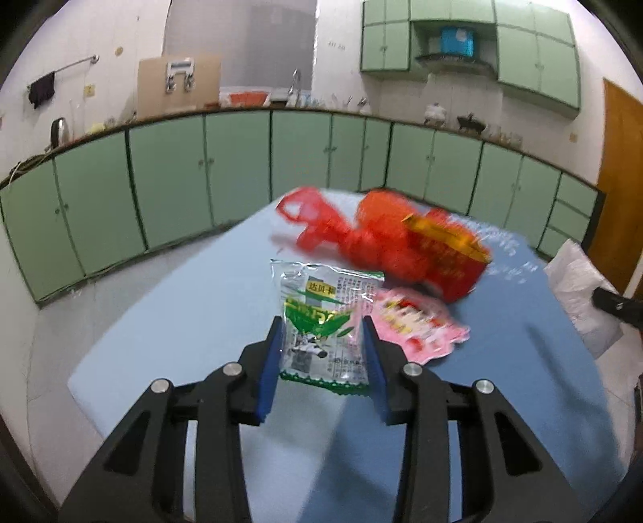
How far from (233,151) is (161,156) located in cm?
44.2

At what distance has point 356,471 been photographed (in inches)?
4.24

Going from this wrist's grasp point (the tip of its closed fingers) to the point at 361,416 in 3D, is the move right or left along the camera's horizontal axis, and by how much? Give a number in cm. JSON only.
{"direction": "right", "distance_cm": 2.5}

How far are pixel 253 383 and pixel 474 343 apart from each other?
0.686 ft

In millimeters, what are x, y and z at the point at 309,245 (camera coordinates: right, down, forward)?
(-20, -25, 321)

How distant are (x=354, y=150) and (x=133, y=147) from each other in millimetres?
1677

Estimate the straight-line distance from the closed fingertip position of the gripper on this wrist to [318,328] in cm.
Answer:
0.6

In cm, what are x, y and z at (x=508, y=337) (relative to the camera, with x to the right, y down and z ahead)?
(19.3, 7.6, 19.9)

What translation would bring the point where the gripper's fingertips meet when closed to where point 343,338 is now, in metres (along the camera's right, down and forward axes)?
(0.010, 0.003, -0.006)

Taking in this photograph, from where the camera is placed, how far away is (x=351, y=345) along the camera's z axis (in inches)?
4.81

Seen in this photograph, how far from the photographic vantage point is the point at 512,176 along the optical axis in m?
1.493

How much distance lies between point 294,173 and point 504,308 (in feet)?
5.379

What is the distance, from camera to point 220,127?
3.799 ft

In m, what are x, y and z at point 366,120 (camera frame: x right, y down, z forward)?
(0.369, -1.269, 1.890)

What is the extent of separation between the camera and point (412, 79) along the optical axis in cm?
213.4

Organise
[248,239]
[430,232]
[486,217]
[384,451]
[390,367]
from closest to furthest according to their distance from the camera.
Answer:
[390,367] < [384,451] < [430,232] < [248,239] < [486,217]

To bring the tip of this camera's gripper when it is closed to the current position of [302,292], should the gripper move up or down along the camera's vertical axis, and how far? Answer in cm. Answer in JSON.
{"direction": "up", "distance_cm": 2.0}

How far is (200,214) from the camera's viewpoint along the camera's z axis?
4.360 feet

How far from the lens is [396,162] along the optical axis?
2303mm

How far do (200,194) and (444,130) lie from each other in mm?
2033

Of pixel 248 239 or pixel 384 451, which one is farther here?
pixel 248 239

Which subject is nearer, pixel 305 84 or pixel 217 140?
pixel 217 140

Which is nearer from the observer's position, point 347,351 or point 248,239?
point 347,351

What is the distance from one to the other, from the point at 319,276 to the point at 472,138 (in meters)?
2.232

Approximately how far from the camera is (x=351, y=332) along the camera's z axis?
127mm

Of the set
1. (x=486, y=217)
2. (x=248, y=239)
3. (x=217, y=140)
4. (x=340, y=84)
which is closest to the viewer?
(x=248, y=239)

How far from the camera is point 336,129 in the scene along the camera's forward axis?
1.715 metres
